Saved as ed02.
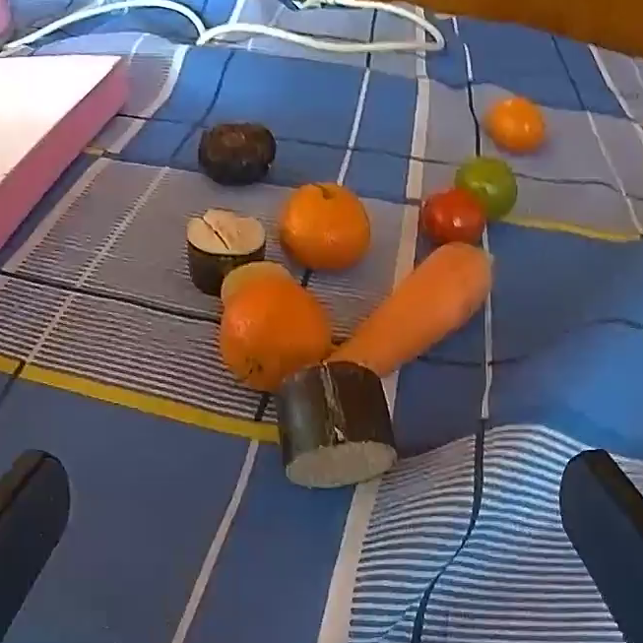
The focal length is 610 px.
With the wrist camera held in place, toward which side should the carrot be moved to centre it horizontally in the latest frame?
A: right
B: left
B
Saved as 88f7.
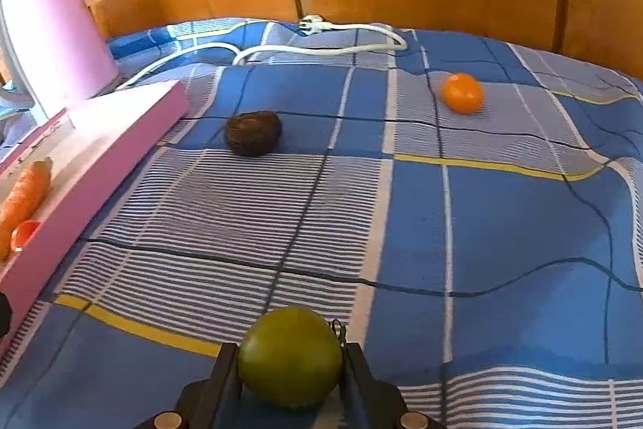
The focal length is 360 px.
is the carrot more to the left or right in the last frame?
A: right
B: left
B
